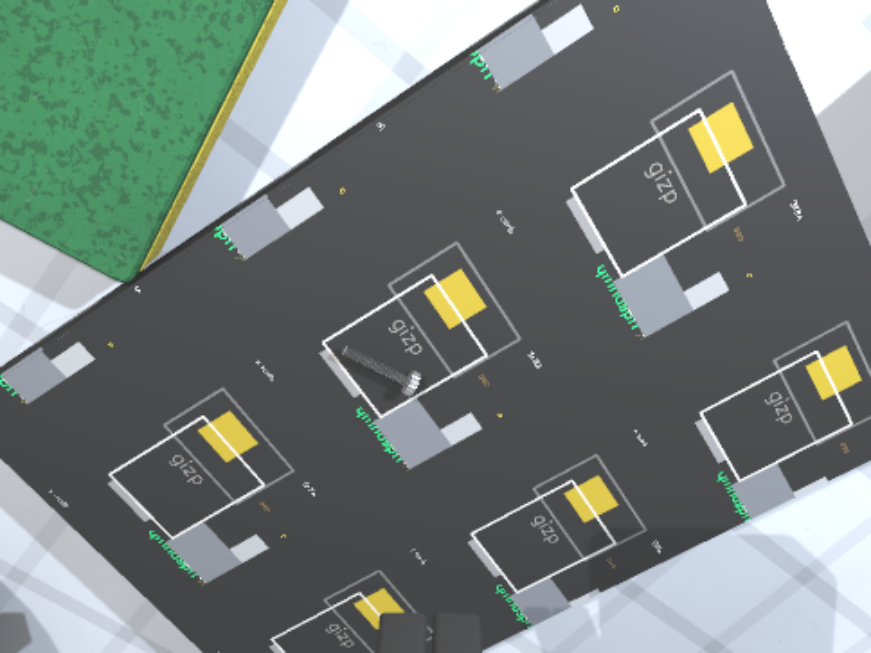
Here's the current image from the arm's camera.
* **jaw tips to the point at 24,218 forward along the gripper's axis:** 10 cm
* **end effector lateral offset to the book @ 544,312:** right 3 cm
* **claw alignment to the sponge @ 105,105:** left 8 cm and up 6 cm
